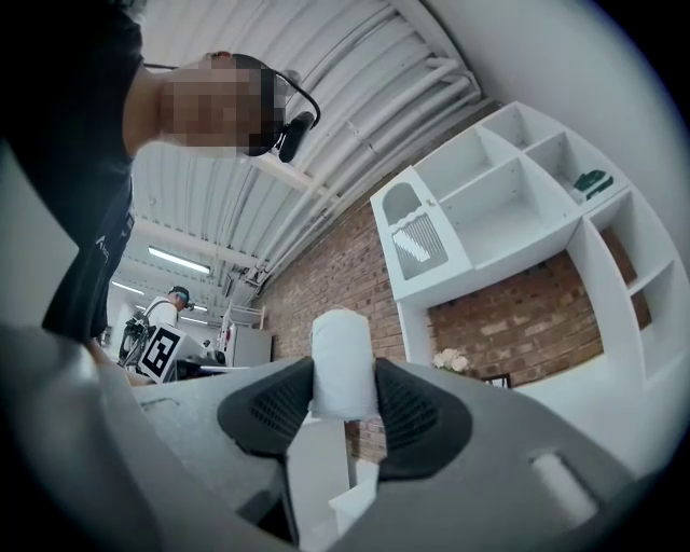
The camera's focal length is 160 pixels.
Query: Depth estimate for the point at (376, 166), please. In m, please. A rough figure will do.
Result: 1.4
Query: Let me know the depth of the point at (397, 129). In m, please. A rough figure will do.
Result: 1.1
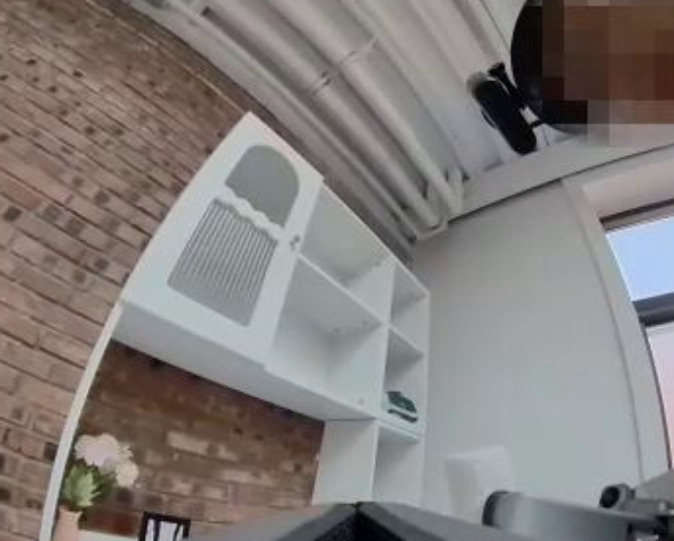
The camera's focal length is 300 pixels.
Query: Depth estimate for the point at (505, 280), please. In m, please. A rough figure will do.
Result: 1.5
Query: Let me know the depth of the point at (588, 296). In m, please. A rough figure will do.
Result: 1.1
